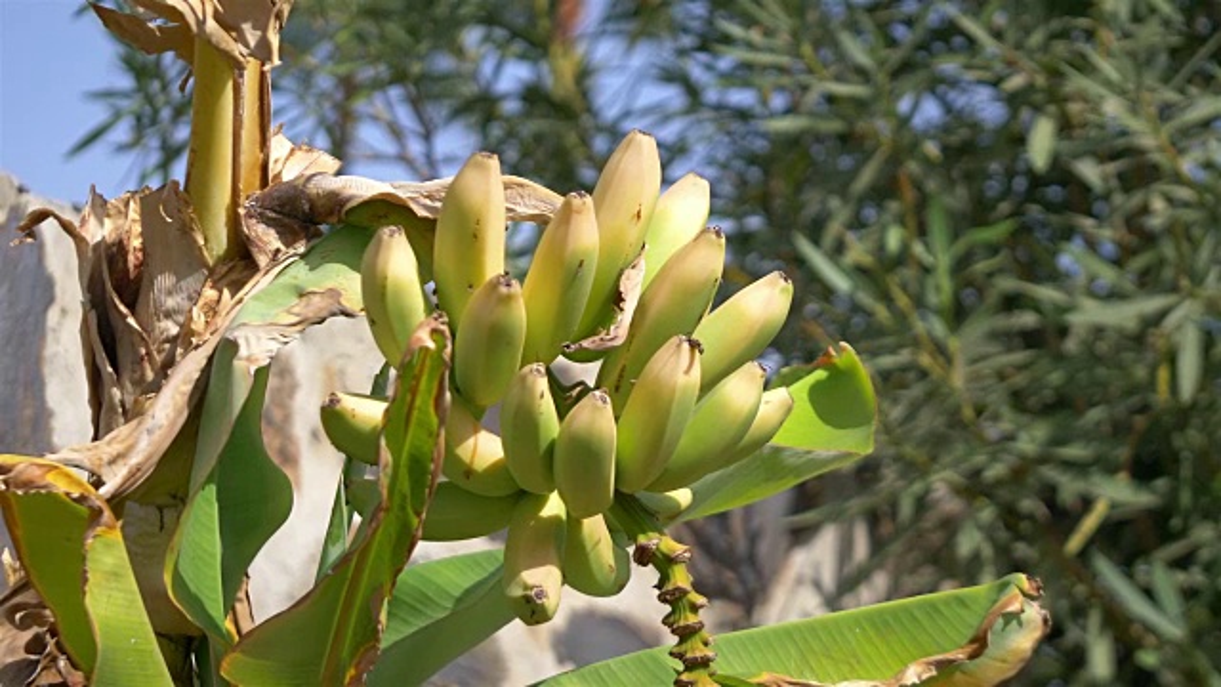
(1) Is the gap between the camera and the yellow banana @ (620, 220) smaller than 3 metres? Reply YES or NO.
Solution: YES
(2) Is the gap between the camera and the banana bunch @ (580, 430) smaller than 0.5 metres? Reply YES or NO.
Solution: NO
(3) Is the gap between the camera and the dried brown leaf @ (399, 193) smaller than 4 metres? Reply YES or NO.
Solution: YES
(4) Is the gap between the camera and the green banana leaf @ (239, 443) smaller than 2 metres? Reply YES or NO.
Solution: YES
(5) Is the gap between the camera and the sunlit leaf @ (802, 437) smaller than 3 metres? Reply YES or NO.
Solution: YES
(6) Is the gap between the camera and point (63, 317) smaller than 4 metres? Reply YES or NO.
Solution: YES
